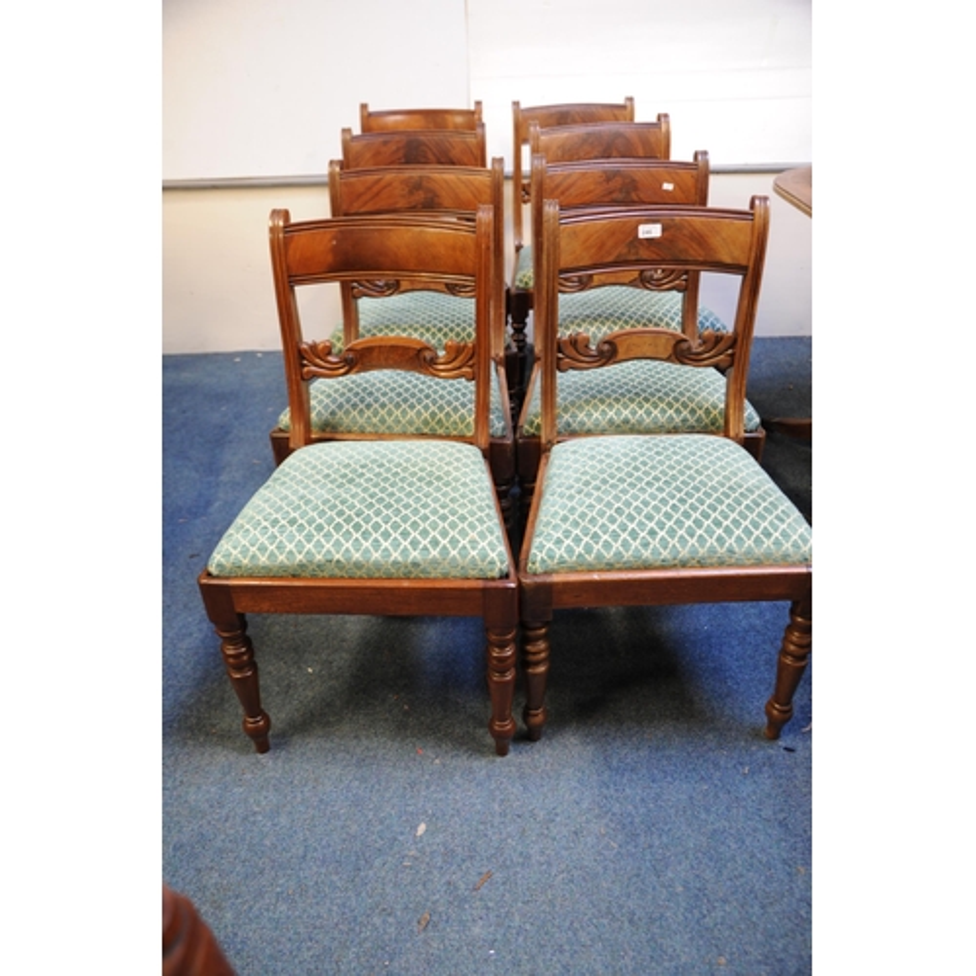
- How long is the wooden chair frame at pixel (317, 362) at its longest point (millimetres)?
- 924 mm
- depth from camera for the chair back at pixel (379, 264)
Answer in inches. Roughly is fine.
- 79 in
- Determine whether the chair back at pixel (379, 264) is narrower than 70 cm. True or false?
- true
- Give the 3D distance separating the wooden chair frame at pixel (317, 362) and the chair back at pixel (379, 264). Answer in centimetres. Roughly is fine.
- 20 cm
